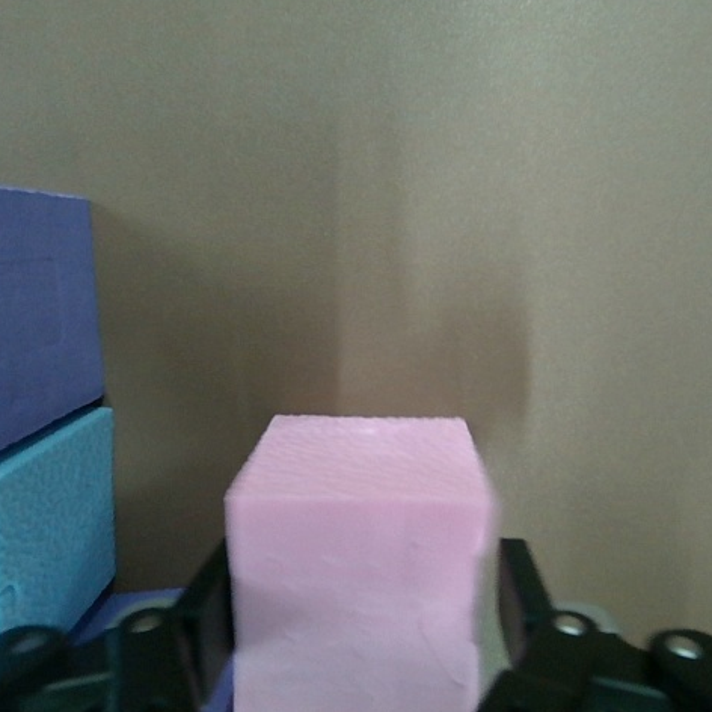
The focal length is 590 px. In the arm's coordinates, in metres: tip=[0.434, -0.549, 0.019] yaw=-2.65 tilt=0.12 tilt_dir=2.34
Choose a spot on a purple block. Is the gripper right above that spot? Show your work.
Purple block: pixel (8, 320)
Where the gripper would land: (373, 585)
Gap right in the image ≈ -0.083 m
Gap up in the image ≈ 0.078 m
Image right, in the arm's axes = (cos(yaw), sin(yaw)) = (cos(-2.65), sin(-2.65)) = (-0.882, -0.472)
Image up, in the arm's axes = (-sin(yaw), cos(yaw)) = (0.472, -0.882)
Move = gap right * image right + gap up * image up = -0.083 * (-0.882, -0.472) + 0.078 * (0.472, -0.882) = (0.110, -0.030) m
New position = tip + move = (0.434, -0.549) + (0.110, -0.030) = (0.544, -0.579) m
Distance to move = sqrt(0.110^2 + (-0.030)^2) = 0.114 m
Lined up (within 0.02 m)? 0.114 >= 0.02, so no
